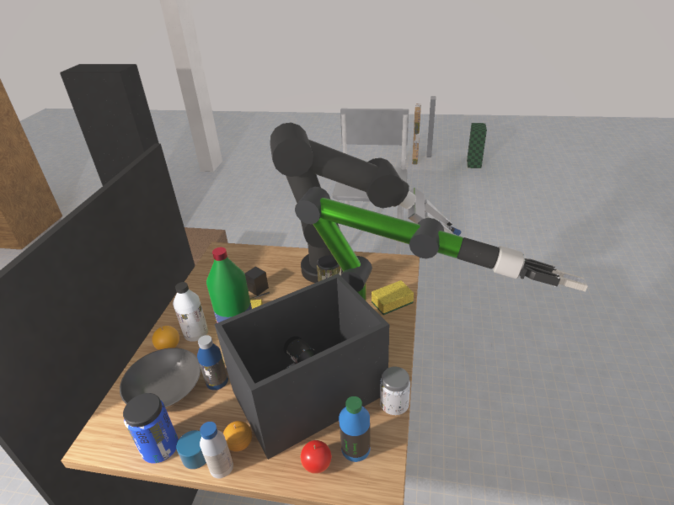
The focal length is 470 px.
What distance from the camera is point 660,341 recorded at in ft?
7.800

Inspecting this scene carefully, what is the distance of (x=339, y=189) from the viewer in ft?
9.440

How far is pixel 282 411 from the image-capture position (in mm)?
907

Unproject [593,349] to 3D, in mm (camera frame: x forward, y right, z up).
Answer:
(2354, 1283, -487)

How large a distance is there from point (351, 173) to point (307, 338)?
1.469 ft

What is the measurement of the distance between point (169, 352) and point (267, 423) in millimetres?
394

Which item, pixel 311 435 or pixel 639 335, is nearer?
pixel 311 435

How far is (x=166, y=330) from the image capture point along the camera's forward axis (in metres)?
1.194

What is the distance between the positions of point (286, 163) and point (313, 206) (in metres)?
0.201

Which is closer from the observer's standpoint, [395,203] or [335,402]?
[335,402]

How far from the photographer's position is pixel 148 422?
894 mm

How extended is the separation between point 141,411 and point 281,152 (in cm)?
65.4

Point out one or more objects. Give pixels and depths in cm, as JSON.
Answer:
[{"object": "bowl", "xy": [162, 375], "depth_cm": 114.6}, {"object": "sponge", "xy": [392, 297], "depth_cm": 128.5}, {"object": "block", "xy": [256, 280], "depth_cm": 134.9}, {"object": "cylinder", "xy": [190, 449], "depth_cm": 93.3}]

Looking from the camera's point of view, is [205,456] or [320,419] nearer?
[205,456]

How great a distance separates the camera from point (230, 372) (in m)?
1.016

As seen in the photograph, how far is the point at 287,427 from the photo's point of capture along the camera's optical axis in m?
0.941

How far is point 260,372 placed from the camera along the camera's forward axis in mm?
1102

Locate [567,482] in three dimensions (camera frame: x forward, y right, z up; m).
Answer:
(1.822, 0.892, -0.892)
